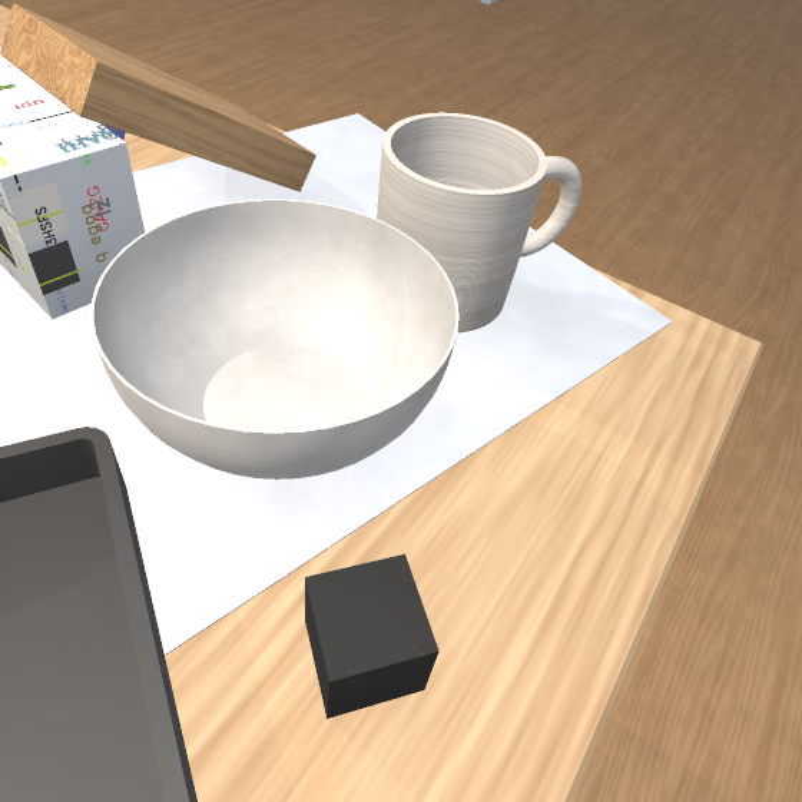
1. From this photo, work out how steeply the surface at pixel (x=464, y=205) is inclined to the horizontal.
90°.
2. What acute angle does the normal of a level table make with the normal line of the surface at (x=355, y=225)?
88°.
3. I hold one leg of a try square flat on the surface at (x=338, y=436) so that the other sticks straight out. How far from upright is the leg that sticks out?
88°.
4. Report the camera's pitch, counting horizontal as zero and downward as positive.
47°.
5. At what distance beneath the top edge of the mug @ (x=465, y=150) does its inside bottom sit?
7.2 cm.
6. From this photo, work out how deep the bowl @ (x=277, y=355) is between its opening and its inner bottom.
5.3 cm.
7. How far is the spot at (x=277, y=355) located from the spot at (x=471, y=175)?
13.3 cm.
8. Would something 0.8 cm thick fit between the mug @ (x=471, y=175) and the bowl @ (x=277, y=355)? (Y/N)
Y.
